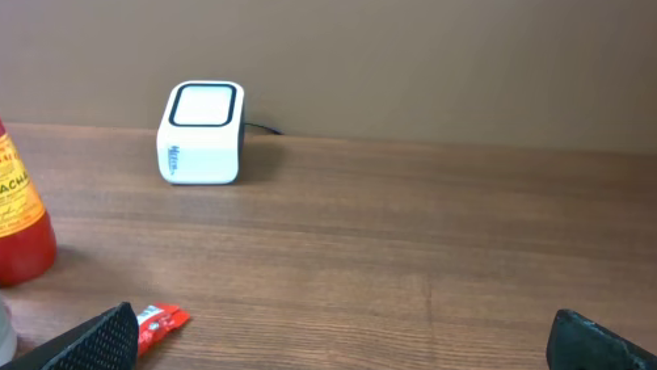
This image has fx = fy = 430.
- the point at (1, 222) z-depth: 32.3 cm
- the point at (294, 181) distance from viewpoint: 51.1 cm
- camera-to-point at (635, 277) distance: 37.5 cm
